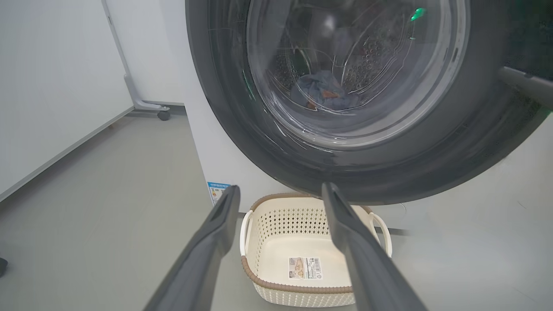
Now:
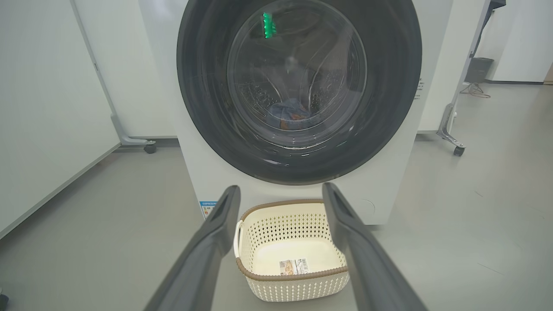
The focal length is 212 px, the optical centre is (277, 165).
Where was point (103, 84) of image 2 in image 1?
[117, 41]
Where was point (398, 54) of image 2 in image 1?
[481, 20]
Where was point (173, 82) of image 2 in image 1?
[179, 37]
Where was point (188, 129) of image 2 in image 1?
[196, 98]
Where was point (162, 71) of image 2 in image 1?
[166, 22]
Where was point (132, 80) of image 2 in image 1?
[147, 38]
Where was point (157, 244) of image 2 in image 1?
[158, 221]
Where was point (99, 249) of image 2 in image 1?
[99, 220]
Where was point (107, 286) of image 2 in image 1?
[103, 261]
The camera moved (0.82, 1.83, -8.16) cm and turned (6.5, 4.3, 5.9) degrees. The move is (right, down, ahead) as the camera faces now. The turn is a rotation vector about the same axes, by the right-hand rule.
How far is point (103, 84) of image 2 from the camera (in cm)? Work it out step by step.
Match in image 1: (117, 41)
Lens distortion: too large to triangulate
Estimated depth: about 97.4 cm
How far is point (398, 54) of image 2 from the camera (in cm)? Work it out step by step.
Match in image 1: (481, 20)
Lens distortion: too large to triangulate
Estimated depth: about 39.7 cm
